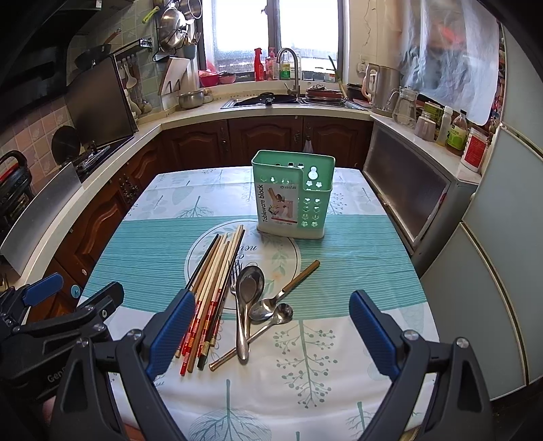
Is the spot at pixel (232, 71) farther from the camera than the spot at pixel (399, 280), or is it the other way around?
The spot at pixel (232, 71).
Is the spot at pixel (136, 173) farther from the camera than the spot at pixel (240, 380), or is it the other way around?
The spot at pixel (136, 173).
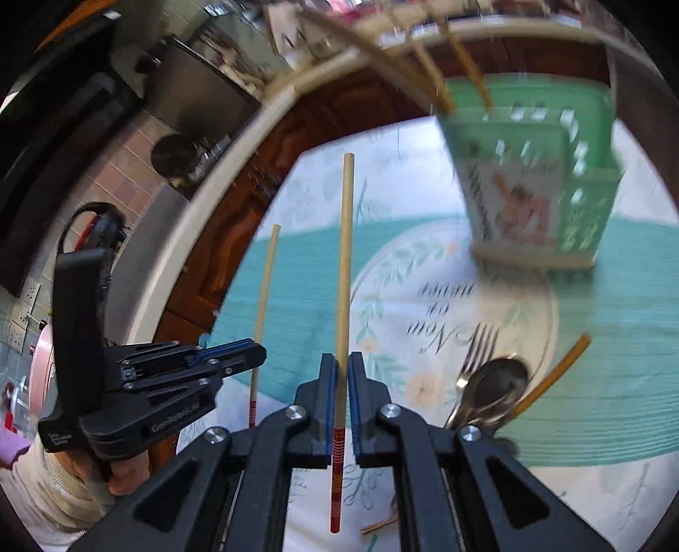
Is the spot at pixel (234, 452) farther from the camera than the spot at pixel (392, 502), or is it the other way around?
The spot at pixel (392, 502).
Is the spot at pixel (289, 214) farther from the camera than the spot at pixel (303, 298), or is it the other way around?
The spot at pixel (289, 214).
